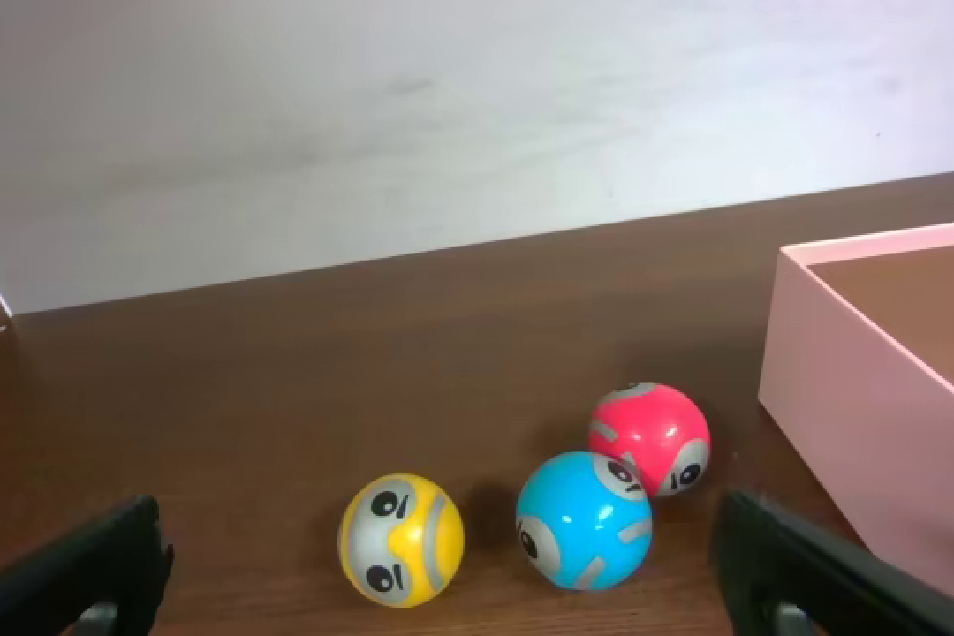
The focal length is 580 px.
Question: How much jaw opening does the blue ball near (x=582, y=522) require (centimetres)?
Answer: 5.6

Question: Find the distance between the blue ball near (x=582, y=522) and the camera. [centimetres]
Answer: 23.3

